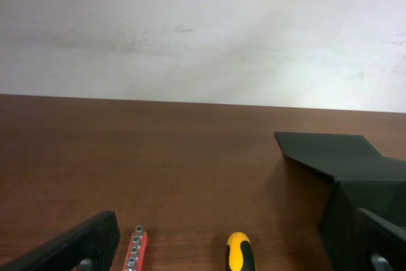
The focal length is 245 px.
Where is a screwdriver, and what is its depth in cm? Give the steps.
Position in the image: (238, 254)
Edge pixels: (226, 251), (252, 251)
Apparent size = 252 − 226 = 26 px
Real size ≈ 2.6 cm
Depth = focal length × real size ÷ apparent size = 245 × 2.6 ÷ 26 = 24.5 cm
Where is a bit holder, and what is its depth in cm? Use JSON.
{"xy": [135, 250], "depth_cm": 24.6}
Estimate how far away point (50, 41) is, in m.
0.52
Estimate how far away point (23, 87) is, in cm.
55.7
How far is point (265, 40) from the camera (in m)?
0.57
